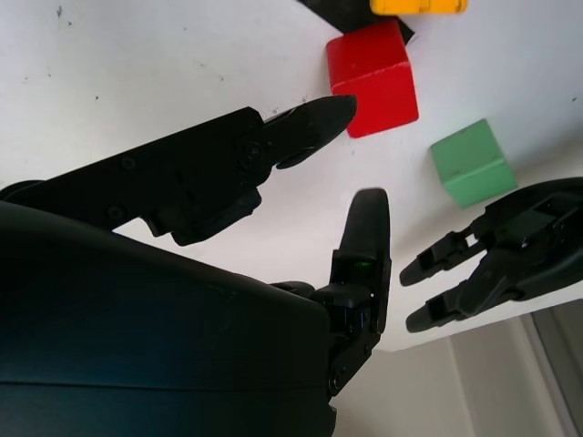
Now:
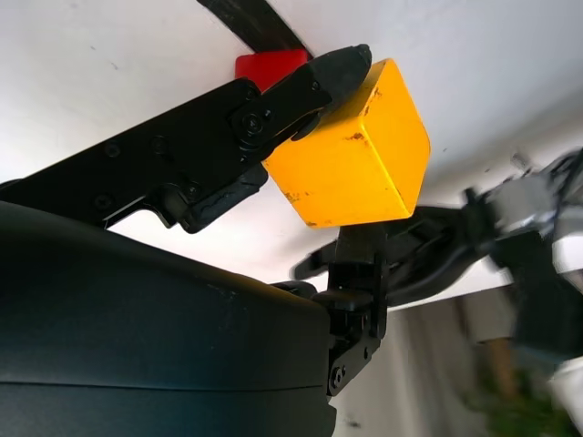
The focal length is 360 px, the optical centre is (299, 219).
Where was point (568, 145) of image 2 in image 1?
out of view
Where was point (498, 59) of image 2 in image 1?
out of view
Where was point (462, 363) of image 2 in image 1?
out of view
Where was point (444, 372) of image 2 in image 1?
out of view
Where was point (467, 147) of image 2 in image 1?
out of view
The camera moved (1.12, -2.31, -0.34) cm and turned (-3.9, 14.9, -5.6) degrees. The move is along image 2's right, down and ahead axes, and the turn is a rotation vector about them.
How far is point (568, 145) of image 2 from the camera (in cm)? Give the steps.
Match in image 1: out of view, so can't triangulate
Estimated depth ≈ 32.1 cm
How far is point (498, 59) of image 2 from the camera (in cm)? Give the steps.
Match in image 1: out of view, so can't triangulate
Estimated depth ≈ 24.3 cm
